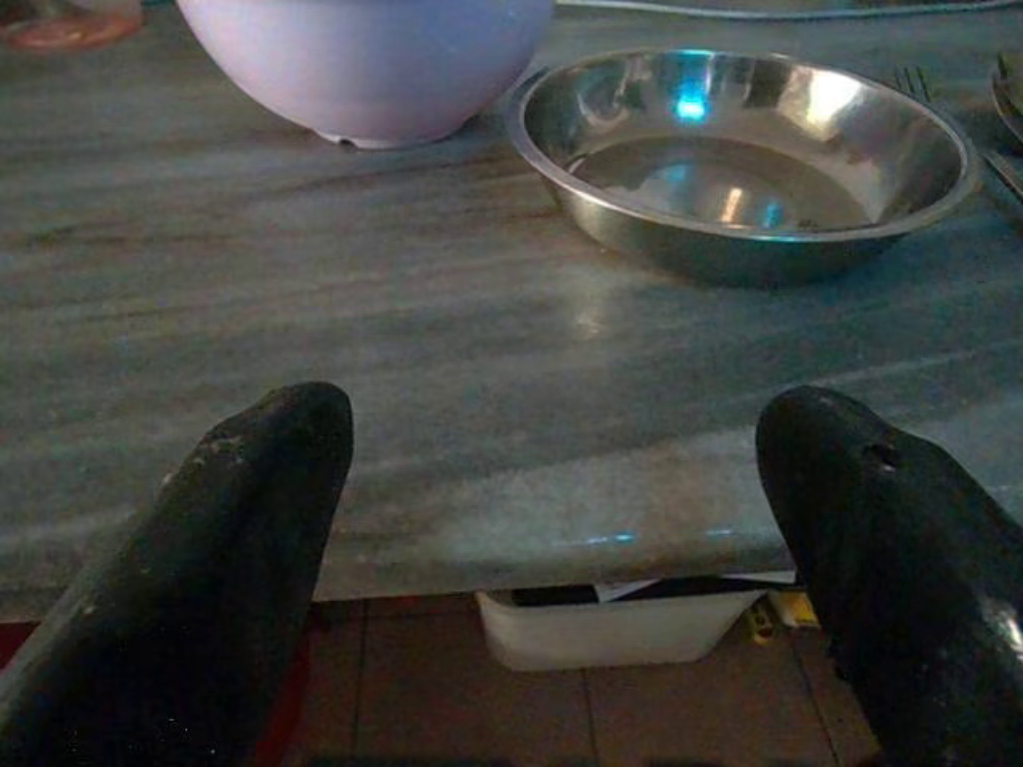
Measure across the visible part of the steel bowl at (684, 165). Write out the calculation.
Physical size ≈ 12.5 cm
Endpoints: (522, 156), (977, 183)
Apparent size = sqrt((977 - 522)^2 + (183 - 156)^2) = 456 px
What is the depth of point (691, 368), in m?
0.161
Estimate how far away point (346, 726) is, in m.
0.755
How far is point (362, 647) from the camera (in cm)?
81.7
